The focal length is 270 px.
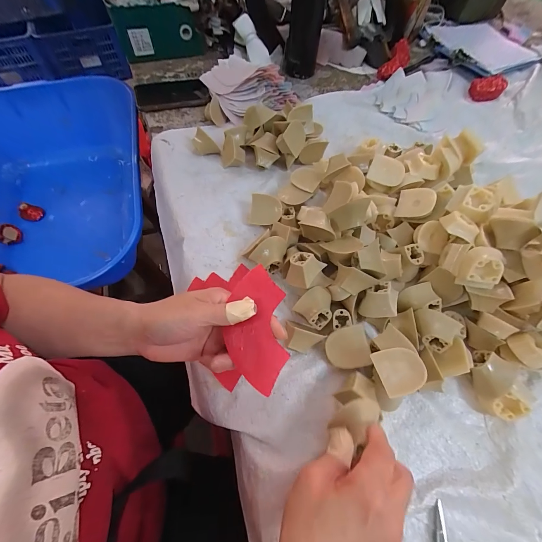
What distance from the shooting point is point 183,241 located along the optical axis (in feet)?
1.288

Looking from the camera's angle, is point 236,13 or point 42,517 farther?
point 236,13

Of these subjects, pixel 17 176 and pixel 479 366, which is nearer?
pixel 479 366

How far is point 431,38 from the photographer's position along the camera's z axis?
70.2 cm

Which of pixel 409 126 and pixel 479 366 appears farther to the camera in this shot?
pixel 409 126

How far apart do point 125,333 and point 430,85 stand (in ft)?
2.496

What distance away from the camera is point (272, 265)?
33.5cm

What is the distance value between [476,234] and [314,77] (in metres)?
0.520

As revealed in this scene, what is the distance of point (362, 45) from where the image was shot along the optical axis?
646 millimetres

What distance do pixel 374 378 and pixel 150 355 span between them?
23.0 centimetres

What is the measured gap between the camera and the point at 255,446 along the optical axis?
275mm

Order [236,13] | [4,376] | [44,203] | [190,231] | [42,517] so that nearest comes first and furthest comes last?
[42,517]
[4,376]
[190,231]
[236,13]
[44,203]

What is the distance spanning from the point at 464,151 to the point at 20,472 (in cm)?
54.7

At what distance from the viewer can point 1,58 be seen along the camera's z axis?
1393mm

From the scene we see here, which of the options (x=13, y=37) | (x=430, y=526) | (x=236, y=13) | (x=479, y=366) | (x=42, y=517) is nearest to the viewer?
(x=42, y=517)

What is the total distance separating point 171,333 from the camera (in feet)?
0.753

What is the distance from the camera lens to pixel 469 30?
753 millimetres

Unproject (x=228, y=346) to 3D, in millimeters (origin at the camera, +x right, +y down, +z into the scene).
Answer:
(-38, 68, 246)

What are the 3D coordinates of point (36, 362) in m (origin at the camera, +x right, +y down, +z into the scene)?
(-0.189, 0.074, 0.219)

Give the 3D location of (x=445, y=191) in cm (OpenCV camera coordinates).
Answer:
(23.3, -10.6, 36.3)

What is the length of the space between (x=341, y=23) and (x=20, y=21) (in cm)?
172.3

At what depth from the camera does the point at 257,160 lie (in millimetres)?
439

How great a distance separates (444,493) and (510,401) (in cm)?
11.7
